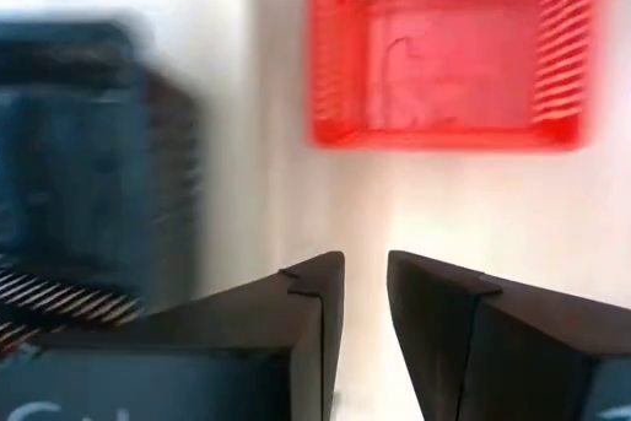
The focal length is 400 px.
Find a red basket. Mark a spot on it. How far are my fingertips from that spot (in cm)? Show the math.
Where the fingertips would meet: at (366, 274), depth ≈ 11.0 cm
Red basket: at (447, 64), depth ≈ 26.0 cm
Forward = object depth − fingertip depth = 26.0 − 11.0 = 15.0 cm
Right of the fingertips ≈ 6.7 cm
Down from the fingertips ≈ -11.1 cm
Straight-line distance = √(forward² + right² + down²) = √(15.0² + 6.7² + (-11.1)²) = 19.8 cm
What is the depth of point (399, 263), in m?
0.096
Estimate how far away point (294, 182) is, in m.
0.294
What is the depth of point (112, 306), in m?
0.328
